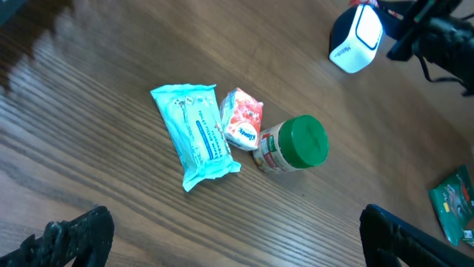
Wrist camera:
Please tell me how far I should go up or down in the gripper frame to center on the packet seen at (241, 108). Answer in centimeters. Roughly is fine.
down 4 centimeters
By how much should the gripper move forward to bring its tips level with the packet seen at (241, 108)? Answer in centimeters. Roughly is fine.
23 centimeters
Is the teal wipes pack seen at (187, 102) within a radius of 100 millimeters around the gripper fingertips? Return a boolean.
false
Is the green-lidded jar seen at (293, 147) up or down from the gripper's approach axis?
down
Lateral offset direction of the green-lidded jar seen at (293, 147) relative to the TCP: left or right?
right
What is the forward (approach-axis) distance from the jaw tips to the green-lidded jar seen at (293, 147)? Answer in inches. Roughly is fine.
7 inches
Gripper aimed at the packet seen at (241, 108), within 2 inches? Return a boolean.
true
